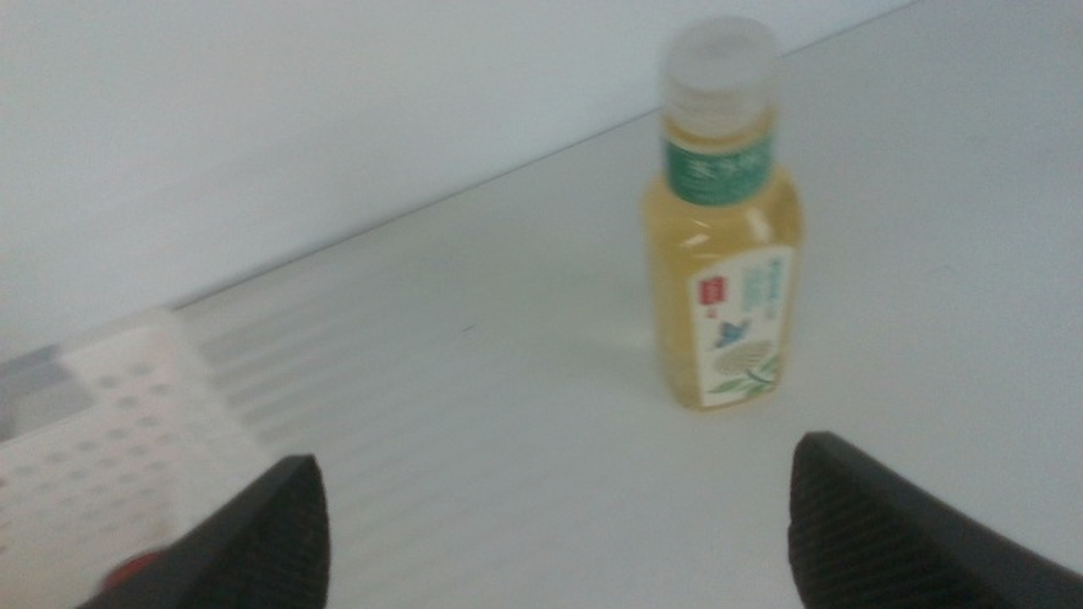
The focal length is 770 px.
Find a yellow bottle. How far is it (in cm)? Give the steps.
Pixel: (721, 237)
Edges: (645, 221), (800, 205)
Size in the image = √((800 - 645)² + (221 - 205)²) = 156 px
True size ≈ 6.1 cm
Distance from the camera = focal length × true size / size in the image = 770 × 6.1 / 156 = 30.1 cm
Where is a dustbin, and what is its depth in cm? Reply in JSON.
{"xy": [102, 430], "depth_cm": 37.2}
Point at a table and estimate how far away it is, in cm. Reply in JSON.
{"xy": [506, 422], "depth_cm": 43.2}
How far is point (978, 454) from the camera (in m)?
0.365
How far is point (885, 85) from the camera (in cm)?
52.4
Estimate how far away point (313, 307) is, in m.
0.519
